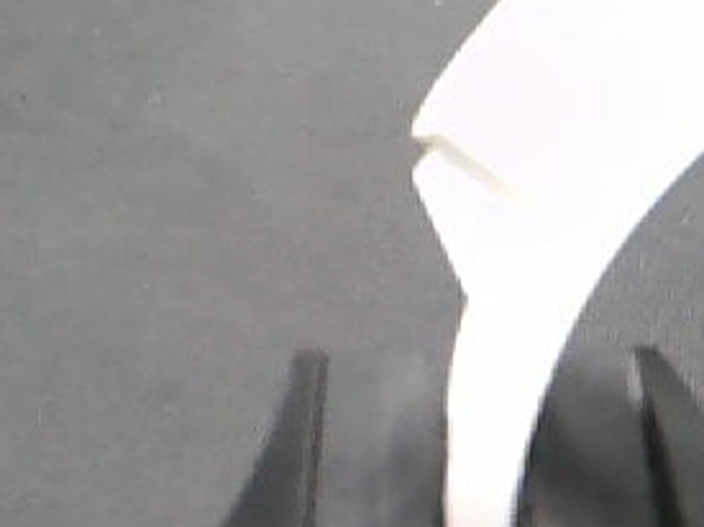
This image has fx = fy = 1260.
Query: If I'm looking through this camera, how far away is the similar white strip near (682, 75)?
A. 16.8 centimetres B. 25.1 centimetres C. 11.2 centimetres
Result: C
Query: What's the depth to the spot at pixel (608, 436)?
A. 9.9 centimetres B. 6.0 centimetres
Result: A
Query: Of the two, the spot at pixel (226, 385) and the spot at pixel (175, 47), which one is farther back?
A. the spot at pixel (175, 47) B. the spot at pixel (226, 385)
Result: A
